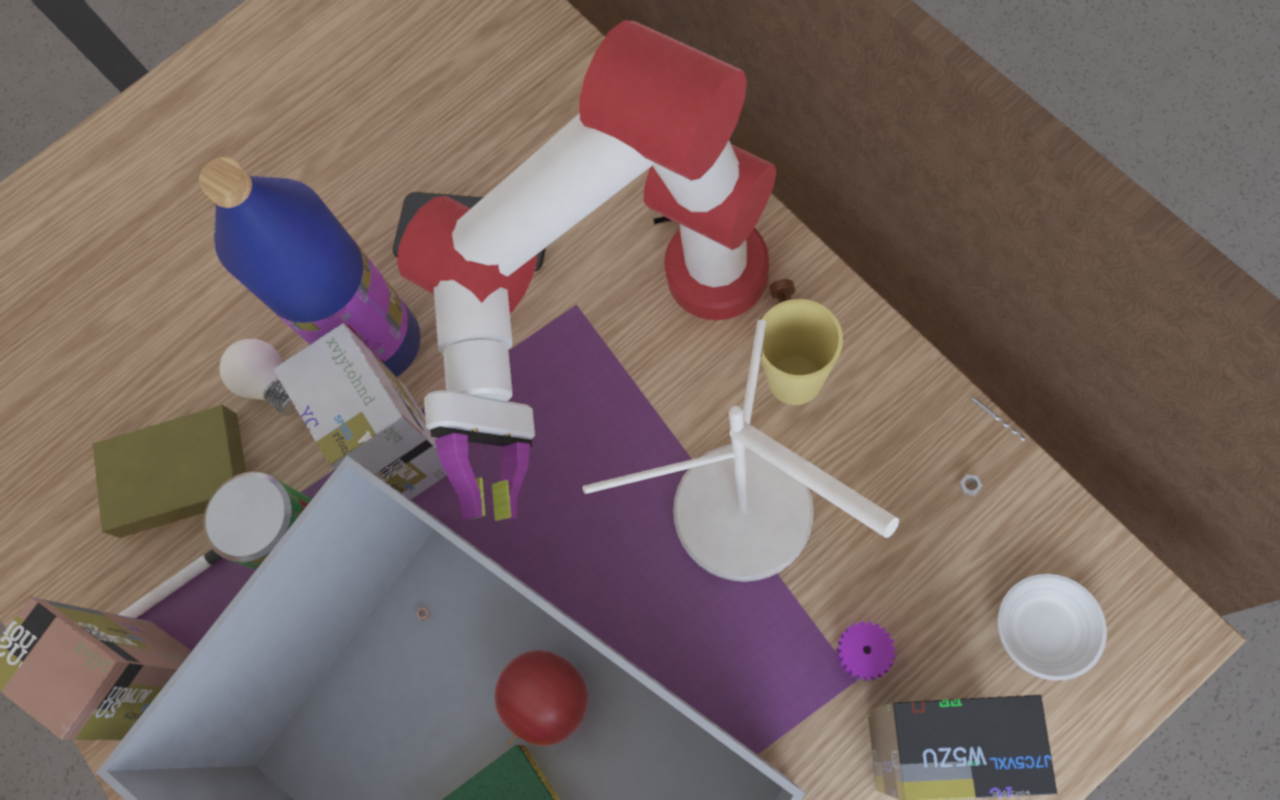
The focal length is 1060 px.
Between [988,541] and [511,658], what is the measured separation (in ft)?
1.368

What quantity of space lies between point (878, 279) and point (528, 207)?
1.789 feet

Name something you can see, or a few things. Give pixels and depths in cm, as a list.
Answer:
- box (962, 748): 68.7 cm
- marker (171, 584): 95.1 cm

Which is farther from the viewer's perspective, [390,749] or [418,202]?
[418,202]

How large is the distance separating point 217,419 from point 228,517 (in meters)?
0.151

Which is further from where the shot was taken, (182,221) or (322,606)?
(182,221)

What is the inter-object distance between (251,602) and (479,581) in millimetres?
233

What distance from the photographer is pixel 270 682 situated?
837 millimetres

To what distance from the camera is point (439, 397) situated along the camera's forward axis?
751mm

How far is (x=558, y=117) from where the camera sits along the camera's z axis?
1.074m

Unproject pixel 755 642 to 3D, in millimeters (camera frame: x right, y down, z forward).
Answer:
(97, 204, 893)

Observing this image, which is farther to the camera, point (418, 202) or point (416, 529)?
point (418, 202)

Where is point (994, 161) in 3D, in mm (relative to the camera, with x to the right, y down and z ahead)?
(272, -183, 816)

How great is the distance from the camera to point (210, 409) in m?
0.981

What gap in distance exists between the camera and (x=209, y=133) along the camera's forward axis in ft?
3.652

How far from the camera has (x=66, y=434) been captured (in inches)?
40.26

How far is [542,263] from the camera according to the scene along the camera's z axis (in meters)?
1.020

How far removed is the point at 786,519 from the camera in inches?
35.74
